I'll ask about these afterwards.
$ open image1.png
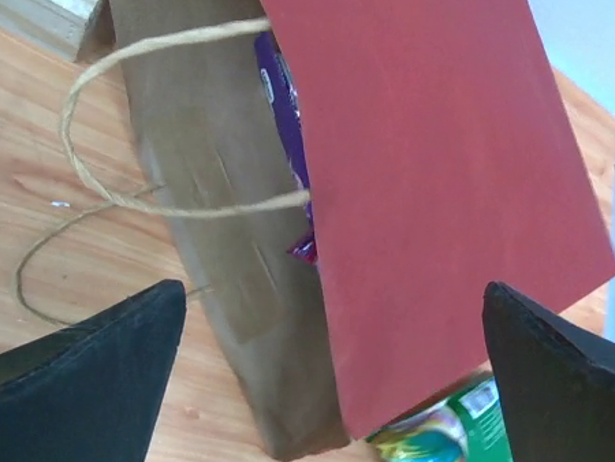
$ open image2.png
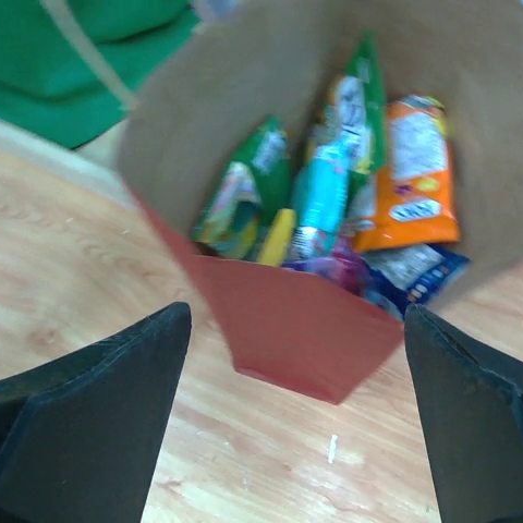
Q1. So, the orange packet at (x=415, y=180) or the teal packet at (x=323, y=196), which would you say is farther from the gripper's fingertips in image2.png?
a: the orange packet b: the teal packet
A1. a

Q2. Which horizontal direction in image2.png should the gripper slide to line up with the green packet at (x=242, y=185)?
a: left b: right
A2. a

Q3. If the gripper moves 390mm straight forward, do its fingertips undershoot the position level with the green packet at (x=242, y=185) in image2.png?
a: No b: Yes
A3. a

